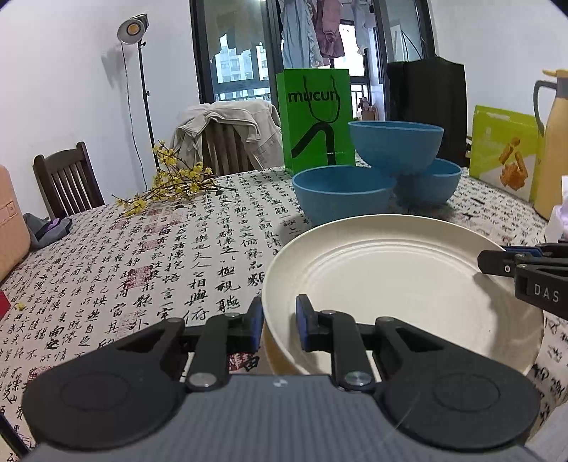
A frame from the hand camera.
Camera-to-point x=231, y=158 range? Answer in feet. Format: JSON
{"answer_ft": 4.5}

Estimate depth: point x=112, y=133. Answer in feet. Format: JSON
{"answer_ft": 4.6}

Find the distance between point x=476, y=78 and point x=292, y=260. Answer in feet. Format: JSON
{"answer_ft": 10.6}

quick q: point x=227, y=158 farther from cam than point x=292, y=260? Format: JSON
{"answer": true}

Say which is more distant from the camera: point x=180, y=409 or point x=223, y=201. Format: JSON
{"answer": "point x=223, y=201"}

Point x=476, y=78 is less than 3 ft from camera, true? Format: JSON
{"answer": false}

